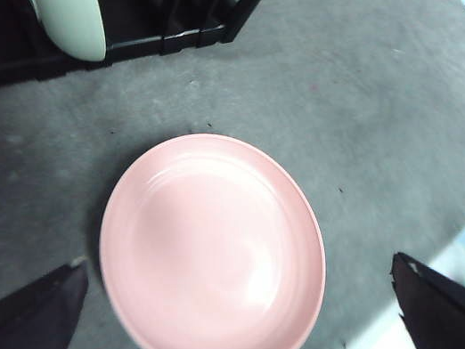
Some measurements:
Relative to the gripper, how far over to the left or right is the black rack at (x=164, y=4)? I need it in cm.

7.2 centimetres to the left

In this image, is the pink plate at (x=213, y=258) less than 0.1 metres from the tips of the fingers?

no

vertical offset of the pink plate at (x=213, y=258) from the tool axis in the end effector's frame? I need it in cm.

12.4 centimetres down

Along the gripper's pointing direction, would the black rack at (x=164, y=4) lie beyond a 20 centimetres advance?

yes

